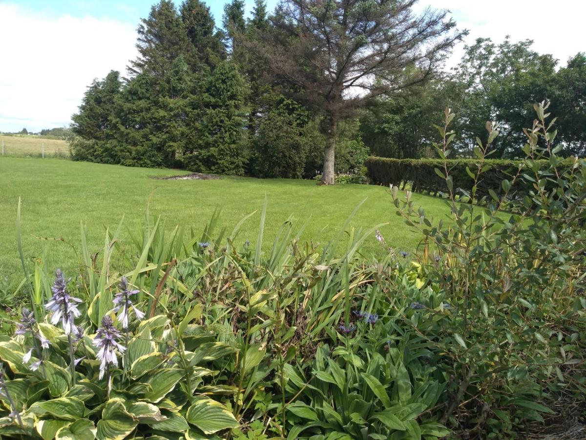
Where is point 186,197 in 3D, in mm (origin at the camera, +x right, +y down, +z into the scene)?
(-2671, -559, 9852)

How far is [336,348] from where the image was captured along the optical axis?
5.42 feet

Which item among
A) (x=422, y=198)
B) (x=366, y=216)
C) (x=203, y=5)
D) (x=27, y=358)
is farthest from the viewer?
(x=203, y=5)

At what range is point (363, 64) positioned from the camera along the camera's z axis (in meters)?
13.4

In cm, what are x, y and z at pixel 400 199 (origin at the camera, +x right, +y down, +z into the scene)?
(41, -8, 149)

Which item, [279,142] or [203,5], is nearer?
[279,142]

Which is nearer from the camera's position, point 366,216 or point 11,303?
point 11,303

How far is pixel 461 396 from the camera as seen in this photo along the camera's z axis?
1.52m

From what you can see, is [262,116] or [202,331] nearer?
[202,331]

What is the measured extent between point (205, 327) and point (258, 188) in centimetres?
1108

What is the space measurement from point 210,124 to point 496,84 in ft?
76.5

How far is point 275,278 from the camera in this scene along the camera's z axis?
5.74 feet

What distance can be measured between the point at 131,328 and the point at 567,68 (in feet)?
88.6

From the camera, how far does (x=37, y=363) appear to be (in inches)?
48.5

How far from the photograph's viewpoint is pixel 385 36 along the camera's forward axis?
12938 mm

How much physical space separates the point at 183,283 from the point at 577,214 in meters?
1.74

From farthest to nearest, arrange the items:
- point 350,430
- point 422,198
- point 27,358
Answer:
point 422,198, point 350,430, point 27,358

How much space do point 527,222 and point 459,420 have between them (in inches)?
191

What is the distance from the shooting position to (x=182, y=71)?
21.4 meters

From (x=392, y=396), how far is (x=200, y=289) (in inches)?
39.4

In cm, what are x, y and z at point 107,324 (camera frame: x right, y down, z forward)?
(-53, 30, 112)

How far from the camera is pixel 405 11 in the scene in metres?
12.9

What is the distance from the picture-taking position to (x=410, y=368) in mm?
1630
